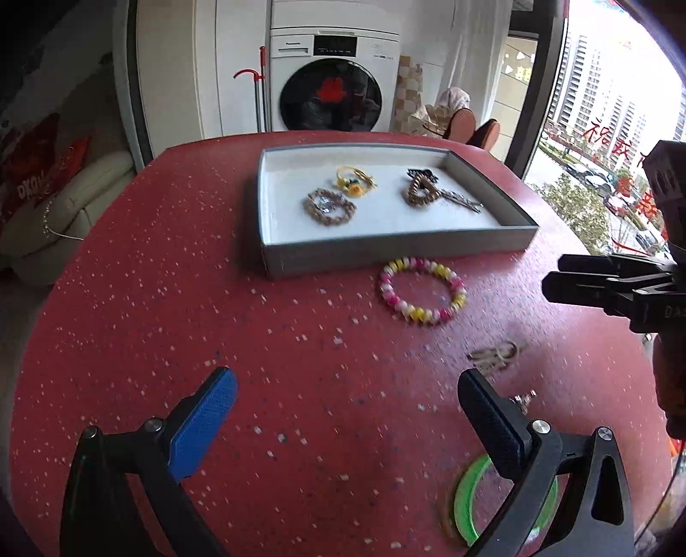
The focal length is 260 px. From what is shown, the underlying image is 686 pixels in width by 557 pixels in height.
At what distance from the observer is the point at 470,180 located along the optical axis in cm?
33.4

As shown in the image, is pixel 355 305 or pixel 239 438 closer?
pixel 239 438

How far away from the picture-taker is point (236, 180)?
12.49 inches

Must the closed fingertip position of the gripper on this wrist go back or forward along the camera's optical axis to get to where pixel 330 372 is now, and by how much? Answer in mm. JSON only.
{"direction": "forward", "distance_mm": 31}

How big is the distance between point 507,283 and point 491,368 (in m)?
0.101

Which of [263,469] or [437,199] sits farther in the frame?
[437,199]

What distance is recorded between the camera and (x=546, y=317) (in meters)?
0.201

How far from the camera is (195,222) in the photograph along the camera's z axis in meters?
0.254

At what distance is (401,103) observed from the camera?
3.658ft

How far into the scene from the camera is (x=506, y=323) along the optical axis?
19.4 cm

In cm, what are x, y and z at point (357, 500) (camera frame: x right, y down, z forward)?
(0.6, 11.2, 11.1)

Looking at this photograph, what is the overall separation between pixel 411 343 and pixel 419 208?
173mm

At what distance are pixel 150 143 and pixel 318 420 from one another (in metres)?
1.260

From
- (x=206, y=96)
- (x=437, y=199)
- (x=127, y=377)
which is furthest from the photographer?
(x=206, y=96)

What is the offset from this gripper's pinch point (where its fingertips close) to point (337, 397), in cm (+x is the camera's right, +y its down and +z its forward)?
(-0.5, 2.8, 2.1)

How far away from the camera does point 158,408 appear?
13.0cm

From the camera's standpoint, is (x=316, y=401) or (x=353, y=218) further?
(x=353, y=218)

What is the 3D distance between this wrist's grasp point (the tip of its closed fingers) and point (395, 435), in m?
0.057

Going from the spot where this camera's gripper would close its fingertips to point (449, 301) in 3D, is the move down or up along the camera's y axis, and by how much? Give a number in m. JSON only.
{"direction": "up", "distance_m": 0.028}

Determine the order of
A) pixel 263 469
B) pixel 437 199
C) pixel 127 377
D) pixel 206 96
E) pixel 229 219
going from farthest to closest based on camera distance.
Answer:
pixel 206 96
pixel 437 199
pixel 229 219
pixel 127 377
pixel 263 469

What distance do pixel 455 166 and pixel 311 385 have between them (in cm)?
38.2

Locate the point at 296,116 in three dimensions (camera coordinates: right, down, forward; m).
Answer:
(-0.240, -0.864, 1.068)

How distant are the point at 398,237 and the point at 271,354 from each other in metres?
0.127

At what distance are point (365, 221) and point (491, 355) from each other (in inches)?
6.75

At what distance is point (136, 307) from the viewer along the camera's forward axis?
17.8 centimetres

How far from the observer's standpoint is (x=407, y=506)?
0.108 metres

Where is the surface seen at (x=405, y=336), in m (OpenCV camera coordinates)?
(0.042, 0.030, 0.181)
